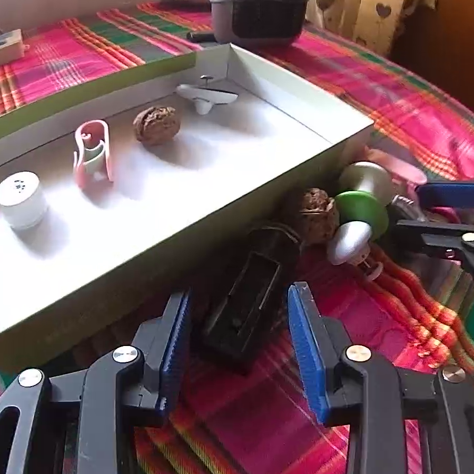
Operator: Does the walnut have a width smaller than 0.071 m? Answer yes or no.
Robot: Yes
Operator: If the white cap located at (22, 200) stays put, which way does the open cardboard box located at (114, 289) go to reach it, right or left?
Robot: left
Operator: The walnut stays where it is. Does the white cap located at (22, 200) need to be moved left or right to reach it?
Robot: right
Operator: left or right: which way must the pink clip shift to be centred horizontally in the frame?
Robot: right
